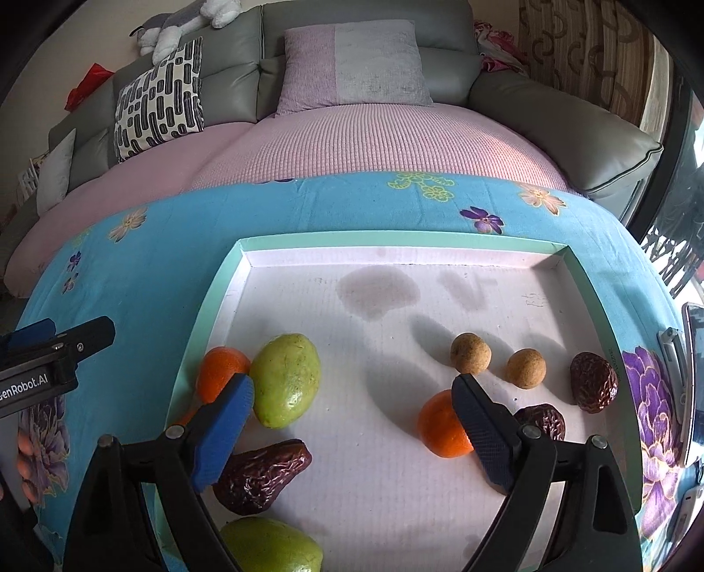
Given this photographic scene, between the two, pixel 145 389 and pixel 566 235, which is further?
pixel 566 235

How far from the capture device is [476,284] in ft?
0.650

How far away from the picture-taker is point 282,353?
0.133 metres

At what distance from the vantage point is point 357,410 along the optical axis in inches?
5.81

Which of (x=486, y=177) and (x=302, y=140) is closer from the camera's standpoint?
(x=486, y=177)

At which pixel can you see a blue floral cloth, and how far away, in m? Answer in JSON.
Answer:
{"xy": [176, 247], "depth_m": 0.257}

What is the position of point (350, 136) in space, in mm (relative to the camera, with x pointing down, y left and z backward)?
(-283, 2, -396)

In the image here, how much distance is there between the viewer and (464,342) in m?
0.146

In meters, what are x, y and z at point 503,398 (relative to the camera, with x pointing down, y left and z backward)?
(0.060, -0.096, -0.143)

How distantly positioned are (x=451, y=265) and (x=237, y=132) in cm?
80.0

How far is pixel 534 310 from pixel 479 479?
0.443ft

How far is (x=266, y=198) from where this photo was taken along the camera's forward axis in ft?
0.962

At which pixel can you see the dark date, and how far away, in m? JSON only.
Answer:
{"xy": [260, 478], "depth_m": 0.104}

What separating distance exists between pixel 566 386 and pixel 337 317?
176 millimetres

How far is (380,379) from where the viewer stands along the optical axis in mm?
158

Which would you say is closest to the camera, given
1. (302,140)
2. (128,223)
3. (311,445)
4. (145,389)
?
(311,445)

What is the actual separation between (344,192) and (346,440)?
0.252 metres

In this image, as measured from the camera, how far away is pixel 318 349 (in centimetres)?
17.3

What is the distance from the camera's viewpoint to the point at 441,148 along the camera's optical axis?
0.366 metres
